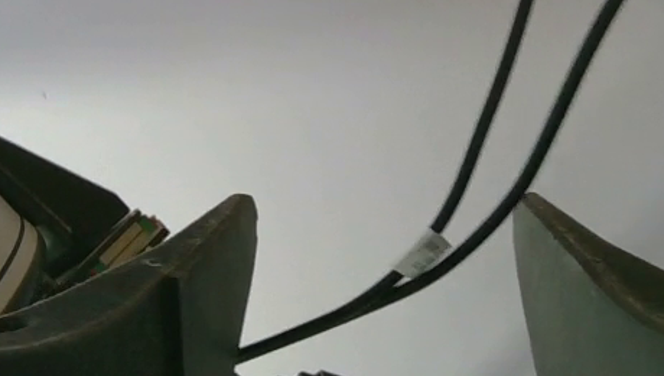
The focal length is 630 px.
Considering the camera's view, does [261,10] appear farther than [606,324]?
Yes

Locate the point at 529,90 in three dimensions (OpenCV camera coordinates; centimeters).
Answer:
(20.2, -9.9, 62.0)

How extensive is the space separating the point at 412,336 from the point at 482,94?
0.310 meters

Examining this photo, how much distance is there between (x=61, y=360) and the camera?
66 millimetres

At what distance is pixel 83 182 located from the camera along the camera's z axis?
0.233 metres

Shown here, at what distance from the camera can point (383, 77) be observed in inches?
25.56

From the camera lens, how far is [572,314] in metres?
0.101

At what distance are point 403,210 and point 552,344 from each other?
0.590 m

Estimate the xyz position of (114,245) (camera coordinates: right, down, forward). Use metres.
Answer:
(-0.076, 0.020, 0.232)

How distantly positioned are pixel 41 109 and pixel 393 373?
526 mm

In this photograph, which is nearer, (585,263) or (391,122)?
(585,263)

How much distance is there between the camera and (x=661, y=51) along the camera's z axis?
0.576 meters

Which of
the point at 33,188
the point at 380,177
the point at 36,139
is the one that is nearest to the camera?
the point at 33,188

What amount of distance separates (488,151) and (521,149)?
3.5cm

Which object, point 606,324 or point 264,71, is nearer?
point 606,324

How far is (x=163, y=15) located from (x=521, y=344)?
1.807 feet

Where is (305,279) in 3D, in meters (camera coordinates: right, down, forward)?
(-0.030, 0.108, 0.768)

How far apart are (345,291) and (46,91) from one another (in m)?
0.416

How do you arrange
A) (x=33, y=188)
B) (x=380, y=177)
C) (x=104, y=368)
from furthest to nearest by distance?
(x=380, y=177) → (x=33, y=188) → (x=104, y=368)

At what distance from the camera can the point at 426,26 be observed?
0.618 meters

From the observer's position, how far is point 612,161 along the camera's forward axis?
2.066 feet

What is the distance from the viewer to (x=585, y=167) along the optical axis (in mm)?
638

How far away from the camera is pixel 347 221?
724 mm
